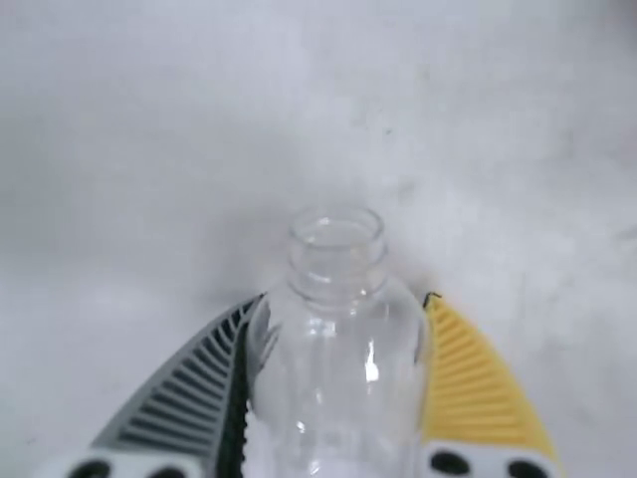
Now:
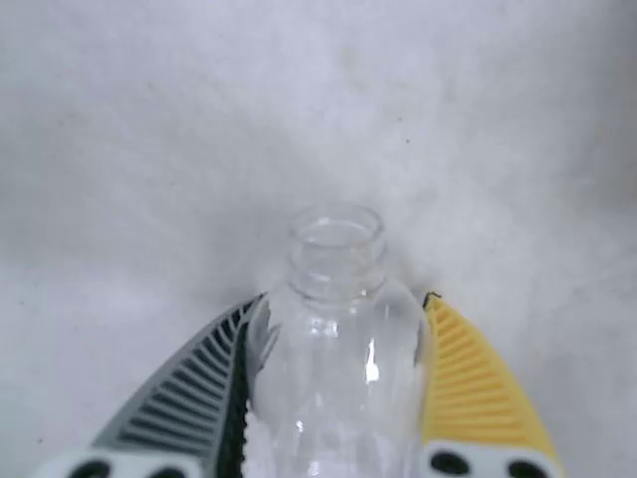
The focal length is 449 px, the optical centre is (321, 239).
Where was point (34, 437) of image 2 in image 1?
[27, 439]
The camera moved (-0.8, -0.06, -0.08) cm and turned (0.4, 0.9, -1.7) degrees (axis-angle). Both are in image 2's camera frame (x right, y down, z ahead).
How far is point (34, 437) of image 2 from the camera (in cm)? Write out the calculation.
Match in image 1: (27, 439)
Lens distortion: small
With the camera's turn undone = (27, 439) rotated by (-0.4, -0.9, 1.7) degrees = (10, 436)
Shift in x = 10 − 34 = -24 px
Pixels from centre = 10 − 321 = -311 px
Depth = (focal length × move right − pixels from centre × move ahead) ÷ shift = (449 × (-0.8) − (-311) × (-0.08)) ÷ (-24) = (-359.2 − 24.88) ÷ (-24) = -384.08 ÷ (-24) = 16.0 cm
